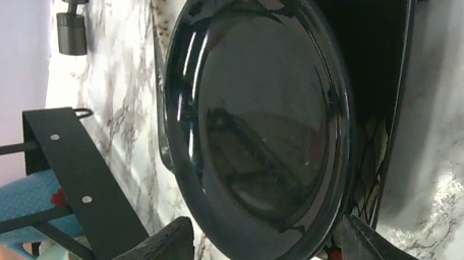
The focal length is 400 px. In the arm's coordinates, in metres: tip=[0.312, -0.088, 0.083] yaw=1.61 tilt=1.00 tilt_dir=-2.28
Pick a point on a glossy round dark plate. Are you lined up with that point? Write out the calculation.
Glossy round dark plate: pixel (254, 119)
Where the gripper would land, going straight down: (327, 202)
Error right in the image ≈ -0.058 m
Error up in the image ≈ 0.029 m
Image right, in the arm's axes = (cos(yaw), sin(yaw)) = (cos(1.61), sin(1.61)) = (-0.039, 0.999)
Image up, in the arm's axes = (-sin(yaw), cos(yaw)) = (-0.999, -0.039)
Move = error right · image right + error up · image up = -0.058 · (-0.039, 0.999) + 0.029 · (-0.999, -0.039) = (-0.027, -0.059) m
Goal = tip + move = (0.312, -0.088) + (-0.027, -0.059) = (0.285, -0.147) m
Length of the move = √((-0.027)² + (-0.059)²) = 0.065 m
Lined up (within 0.02 m)? 0.065 ≥ 0.02, so no
